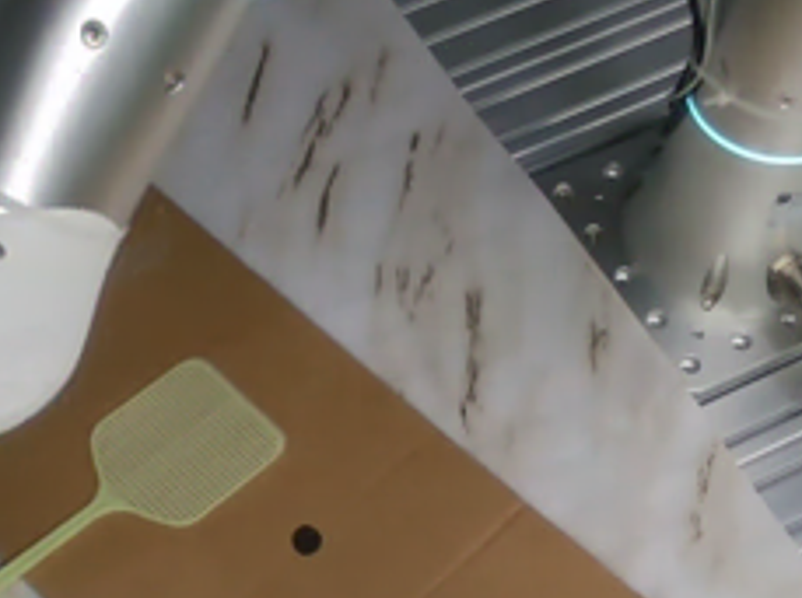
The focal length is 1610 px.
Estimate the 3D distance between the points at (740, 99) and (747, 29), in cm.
5.3
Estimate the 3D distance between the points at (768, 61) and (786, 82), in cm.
1.8
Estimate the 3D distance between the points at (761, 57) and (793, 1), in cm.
4.9
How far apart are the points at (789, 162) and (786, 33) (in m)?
0.11
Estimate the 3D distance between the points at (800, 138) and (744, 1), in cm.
10.6
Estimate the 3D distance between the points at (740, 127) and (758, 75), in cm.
4.7
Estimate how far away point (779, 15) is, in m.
0.98
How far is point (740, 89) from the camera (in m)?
1.04
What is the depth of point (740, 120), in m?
1.06
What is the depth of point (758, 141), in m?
1.06
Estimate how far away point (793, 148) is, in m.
1.07
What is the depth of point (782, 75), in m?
1.01
